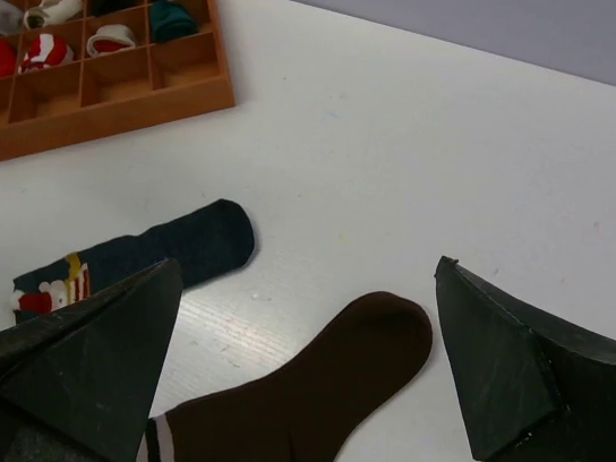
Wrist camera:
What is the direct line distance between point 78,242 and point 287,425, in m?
Somewhere around 0.296 metres.
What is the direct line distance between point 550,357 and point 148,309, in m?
Somewhere around 0.100 metres.
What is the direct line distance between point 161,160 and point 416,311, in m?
Somewhere around 0.338 metres.
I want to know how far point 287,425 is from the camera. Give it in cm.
Roughly 37.8 centimetres.
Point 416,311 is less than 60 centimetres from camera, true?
yep
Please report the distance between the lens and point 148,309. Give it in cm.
12.6 centimetres from the camera.
